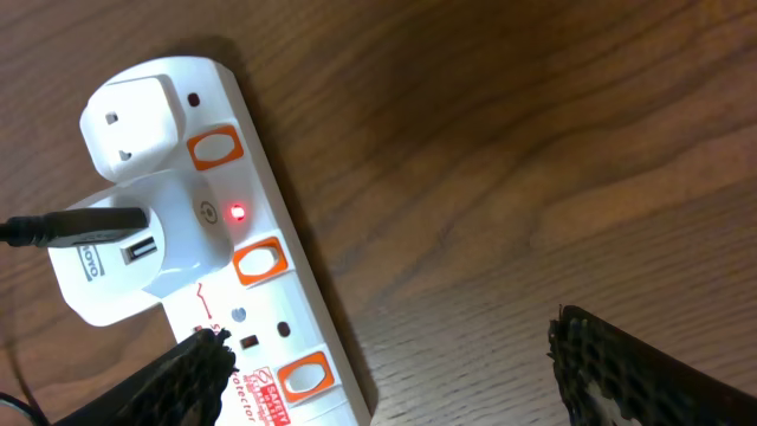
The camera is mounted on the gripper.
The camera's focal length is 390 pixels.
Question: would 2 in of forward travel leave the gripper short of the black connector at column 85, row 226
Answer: no

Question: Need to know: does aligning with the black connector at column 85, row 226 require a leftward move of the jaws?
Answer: yes

